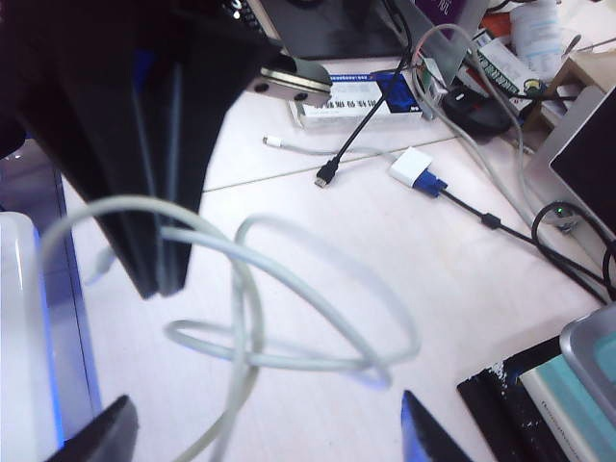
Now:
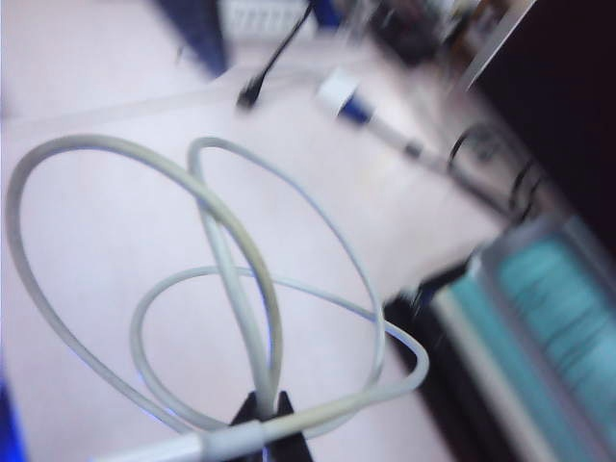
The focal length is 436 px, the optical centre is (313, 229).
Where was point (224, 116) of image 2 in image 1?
[305, 196]
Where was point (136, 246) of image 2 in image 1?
[224, 316]
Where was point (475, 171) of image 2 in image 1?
[559, 247]
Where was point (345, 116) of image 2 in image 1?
[418, 192]
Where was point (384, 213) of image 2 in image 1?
[463, 286]
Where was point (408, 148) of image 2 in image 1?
[484, 221]
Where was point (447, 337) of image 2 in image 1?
[540, 421]
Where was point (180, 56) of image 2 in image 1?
[265, 144]
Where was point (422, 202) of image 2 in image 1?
[502, 276]
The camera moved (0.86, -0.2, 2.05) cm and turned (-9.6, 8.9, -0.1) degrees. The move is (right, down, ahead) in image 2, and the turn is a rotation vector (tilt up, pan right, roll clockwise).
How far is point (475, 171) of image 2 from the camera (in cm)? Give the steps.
Match in image 1: (559, 247)
Lens distortion: small
With the camera's turn undone = (559, 247) rotated by (9.6, -8.9, 0.1) degrees = (478, 175)
Disparity in y = 175 - 171 = 4 px, too small to triangulate
Estimated depth ~ 61.4 cm
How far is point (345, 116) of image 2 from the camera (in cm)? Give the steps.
Match in image 1: (418, 192)
Lens distortion: small
With the camera's turn undone = (418, 192) rotated by (9.6, -8.9, 0.1) degrees = (350, 119)
Disparity in x = 350 - 345 = 5 px, too small to triangulate
Estimated depth ~ 59.1 cm
